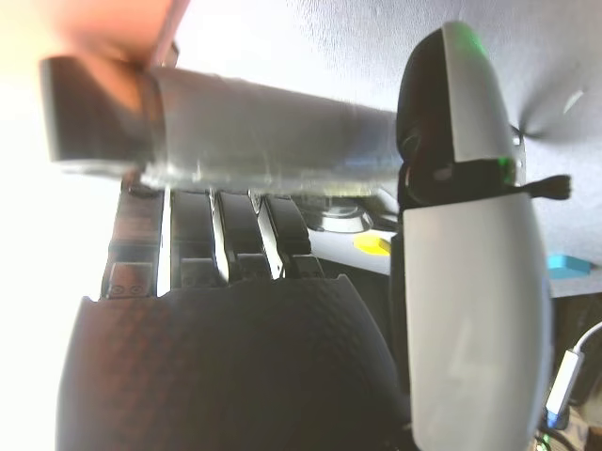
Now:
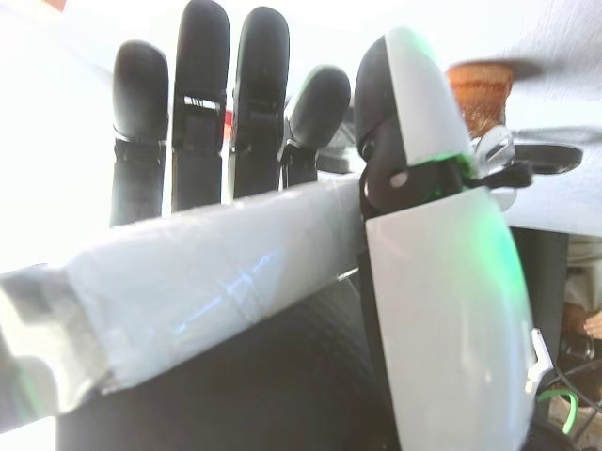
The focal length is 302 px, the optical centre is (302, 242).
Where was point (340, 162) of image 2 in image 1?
[316, 221]
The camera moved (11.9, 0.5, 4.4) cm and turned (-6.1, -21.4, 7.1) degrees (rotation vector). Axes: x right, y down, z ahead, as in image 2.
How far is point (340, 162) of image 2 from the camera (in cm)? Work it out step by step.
Match in image 1: (316, 221)
Lens distortion: small
With the camera's turn undone = (316, 221) rotated by (6.1, 21.4, -7.1) degrees = (432, 175)
Parallax in x = 432 − 340 = 92 px
Pixels from centre = 432 − 302 = 130 px
Depth = (focal length × move right − pixels from centre × move ahead) ÷ parallax = (302 × 11.9 − 130 × 4.4) ÷ 92 = (3593.8 − 572) ÷ 92 = 3021.8 ÷ 92 = 32.8 cm
